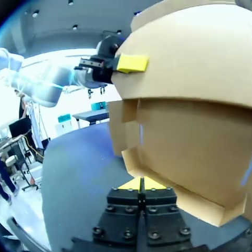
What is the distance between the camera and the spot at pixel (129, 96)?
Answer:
15.4 centimetres.
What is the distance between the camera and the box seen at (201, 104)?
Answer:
10.3 centimetres.
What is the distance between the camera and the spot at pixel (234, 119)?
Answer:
7.1 centimetres.
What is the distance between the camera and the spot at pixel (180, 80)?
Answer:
9.0 centimetres.
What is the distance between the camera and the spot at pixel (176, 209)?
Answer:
5.2 centimetres.
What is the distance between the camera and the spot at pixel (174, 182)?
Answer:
15.4 centimetres.
